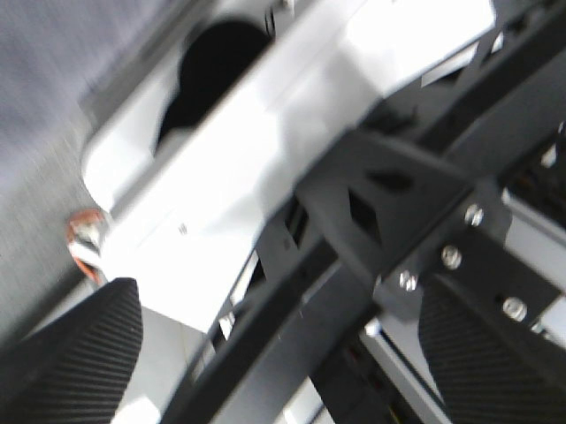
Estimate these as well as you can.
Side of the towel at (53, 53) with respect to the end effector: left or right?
left

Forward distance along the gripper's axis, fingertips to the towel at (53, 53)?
6.5 centimeters

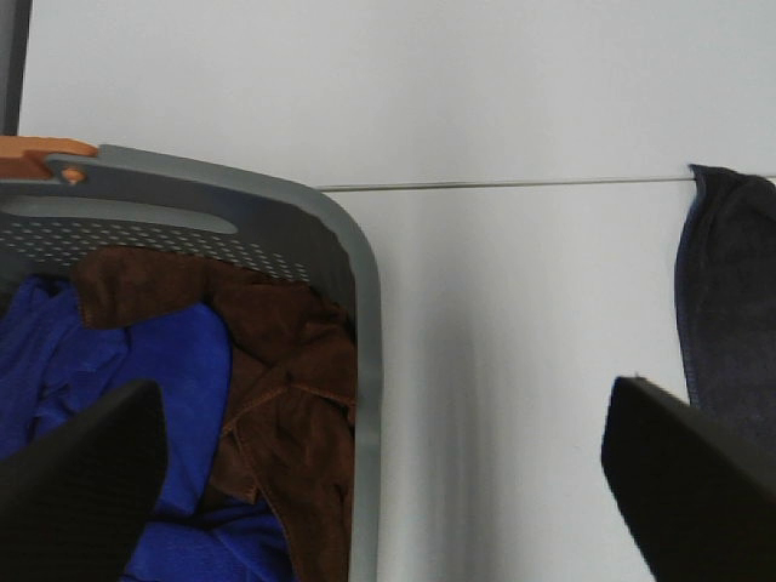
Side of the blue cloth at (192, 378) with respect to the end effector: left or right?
left

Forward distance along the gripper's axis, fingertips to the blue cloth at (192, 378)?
19.7 centimeters

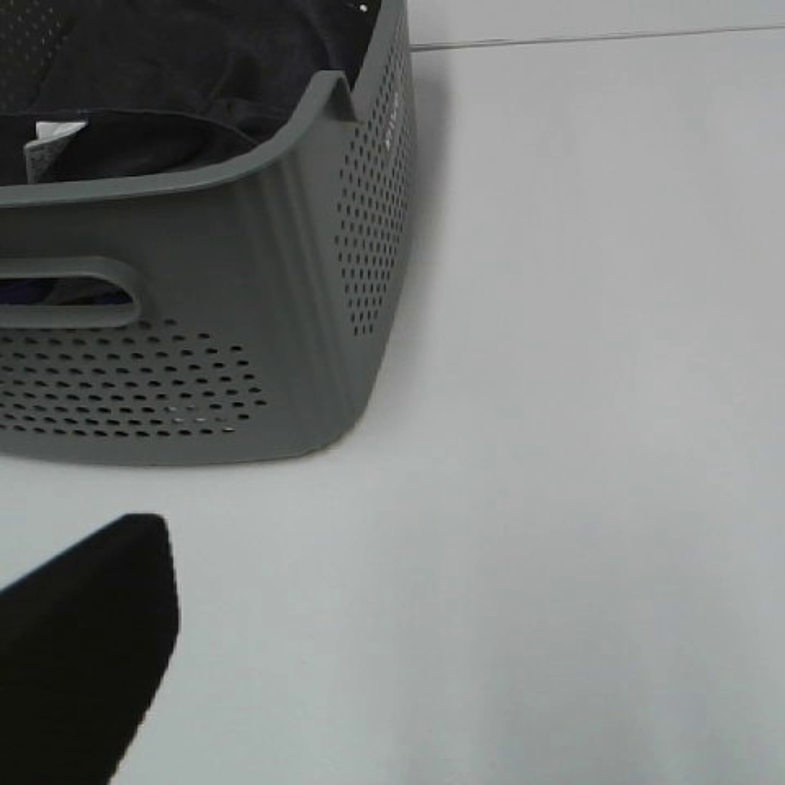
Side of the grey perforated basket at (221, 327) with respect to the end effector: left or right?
left

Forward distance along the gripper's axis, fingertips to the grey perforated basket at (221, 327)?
21.7 centimeters

